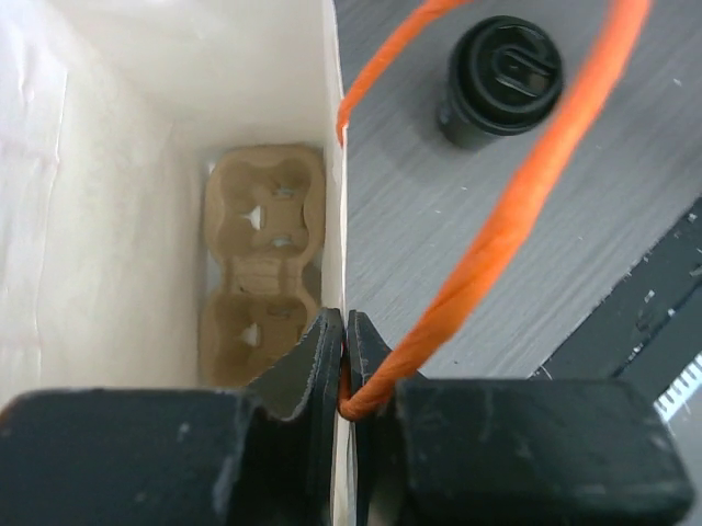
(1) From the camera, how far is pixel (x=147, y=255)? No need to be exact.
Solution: It's 27 cm away.
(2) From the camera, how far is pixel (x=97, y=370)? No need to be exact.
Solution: It's 21 cm away.
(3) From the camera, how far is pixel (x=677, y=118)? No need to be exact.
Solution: It's 43 cm away.
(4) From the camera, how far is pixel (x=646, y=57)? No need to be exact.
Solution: It's 44 cm away.
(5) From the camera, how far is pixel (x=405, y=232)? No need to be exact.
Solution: It's 41 cm away.
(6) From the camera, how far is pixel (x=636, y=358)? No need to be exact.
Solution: It's 41 cm away.
